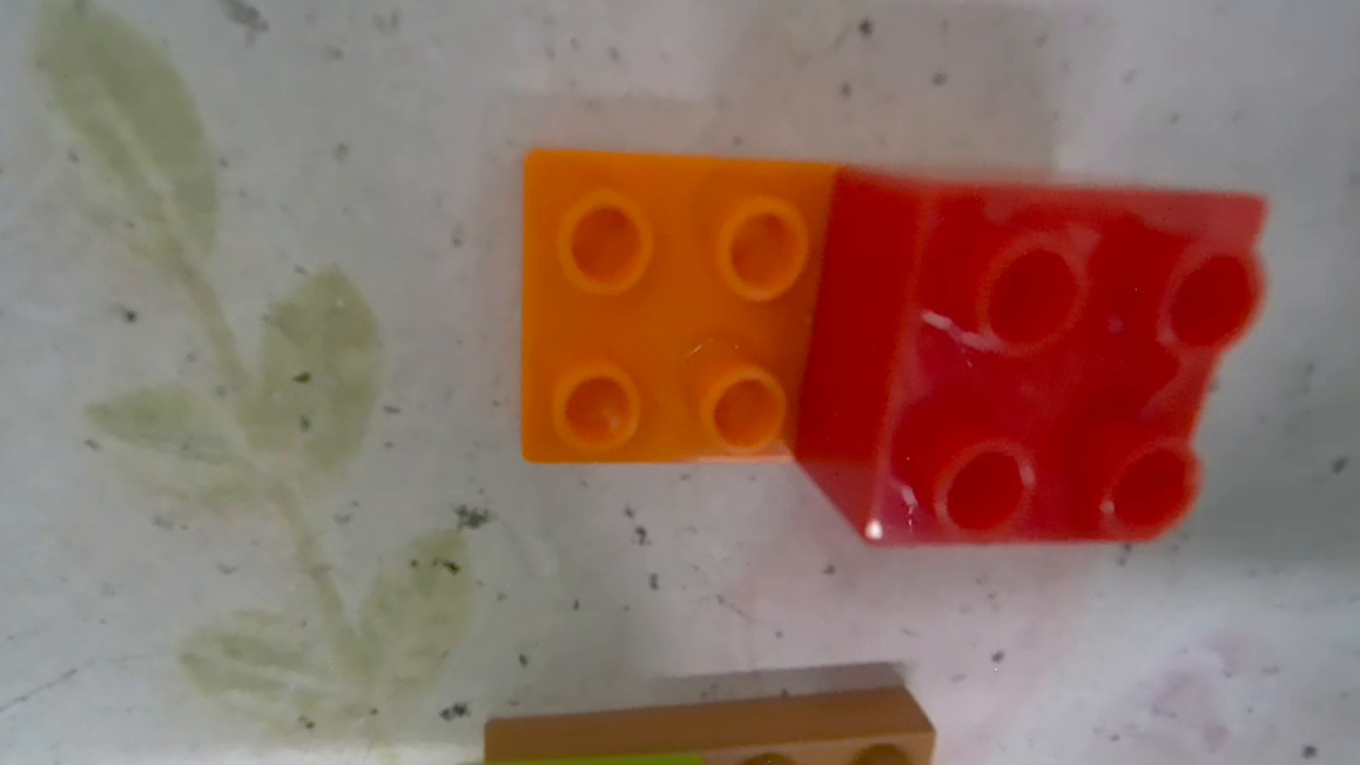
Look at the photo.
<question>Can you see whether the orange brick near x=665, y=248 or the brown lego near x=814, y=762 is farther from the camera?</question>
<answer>Farther: the brown lego</answer>
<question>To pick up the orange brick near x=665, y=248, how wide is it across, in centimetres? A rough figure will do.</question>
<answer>Maybe 3cm.</answer>
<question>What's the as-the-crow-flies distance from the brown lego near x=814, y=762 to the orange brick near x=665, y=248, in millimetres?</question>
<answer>It comes to 71mm.</answer>
